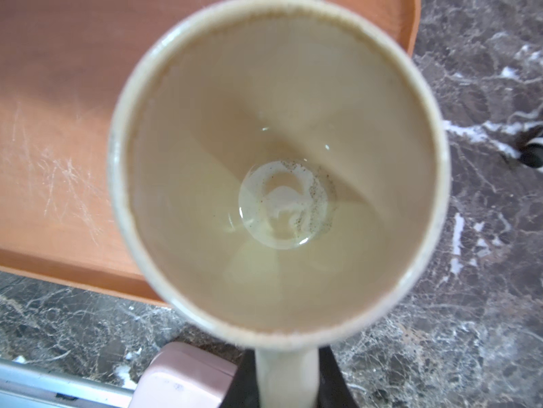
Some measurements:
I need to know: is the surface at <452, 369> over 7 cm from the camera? Yes.
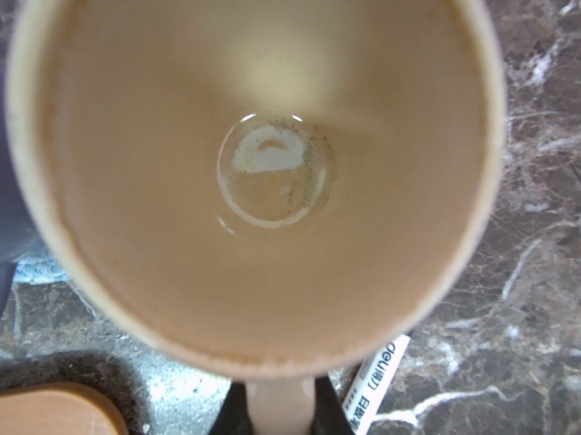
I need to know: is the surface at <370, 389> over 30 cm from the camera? No.
